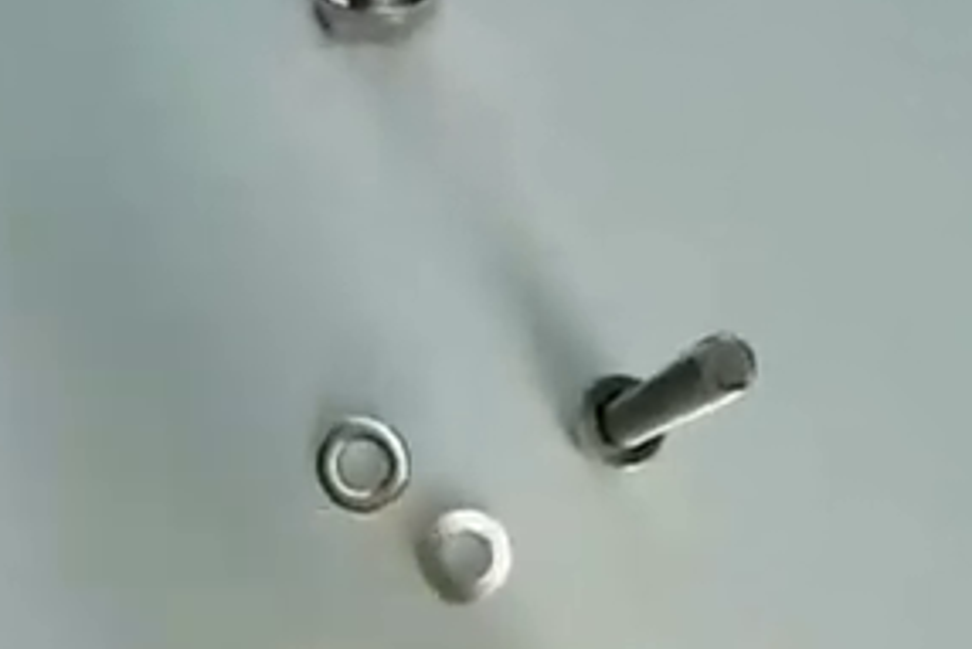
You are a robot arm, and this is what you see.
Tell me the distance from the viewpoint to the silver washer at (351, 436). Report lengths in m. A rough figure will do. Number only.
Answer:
0.15
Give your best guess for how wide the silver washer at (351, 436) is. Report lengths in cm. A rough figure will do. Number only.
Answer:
2
